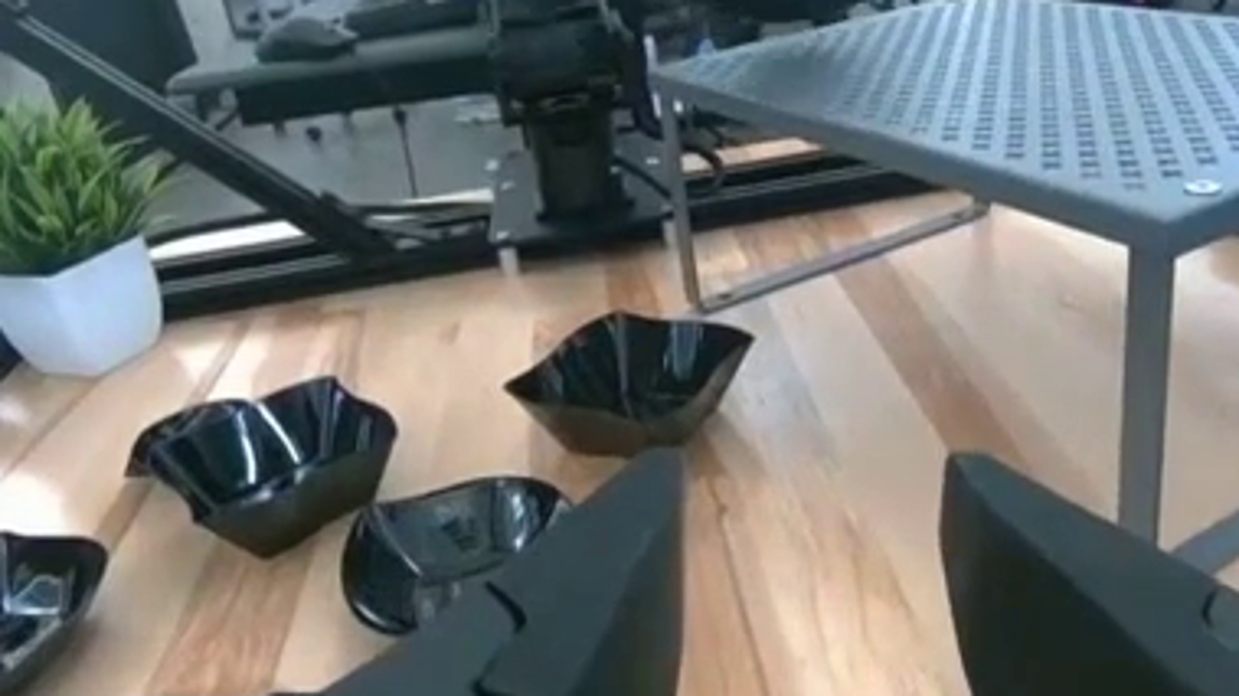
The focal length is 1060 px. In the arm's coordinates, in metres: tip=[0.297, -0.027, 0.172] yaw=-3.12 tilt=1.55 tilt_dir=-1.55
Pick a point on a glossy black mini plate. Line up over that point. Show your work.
Glossy black mini plate: pixel (439, 537)
Going straight down, the gripper lands: below the image
Gap right in the image ≈ -0.136 m
Gap up in the image ≈ 0.243 m
Image right, in the arm's axes = (cos(yaw), sin(yaw)) = (cos(-3.12), sin(-3.12)) = (-1.000, -0.022)
Image up, in the arm's axes = (-sin(yaw), cos(yaw)) = (0.022, -1.000)
Move = gap right × image right + gap up × image up = -0.136 × (-1.000, -0.022) + 0.243 × (0.022, -1.000) = (0.141, -0.240) m
Target = tip + move = (0.297, -0.027) + (0.141, -0.240) = (0.438, -0.267) m
Length of the move = √(0.141² + (-0.240)²) = 0.278 m
Lined up before the move (within 0.02 m)? 0.278 ≥ 0.02, so no
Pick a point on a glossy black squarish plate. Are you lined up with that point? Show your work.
Glossy black squarish plate: pixel (622, 354)
Going straight down, the gripper lands: below the image
Gap right in the image ≈ -0.074 m
Gap up in the image ≈ 0.365 m
Image right, in the arm's axes = (cos(yaw), sin(yaw)) = (cos(-3.12), sin(-3.12)) = (-1.000, -0.022)
Image up, in the arm's axes = (-sin(yaw), cos(yaw)) = (0.022, -1.000)
Move = gap right × image right + gap up × image up = -0.074 × (-1.000, -0.022) + 0.365 × (0.022, -1.000) = (0.082, -0.363) m
Target = tip + move = (0.297, -0.027) + (0.082, -0.363) = (0.379, -0.390) m
Length of the move = √(0.082² + (-0.363)²) = 0.372 m
Lined up (within 0.02 m)? 0.372 ≥ 0.02, so no
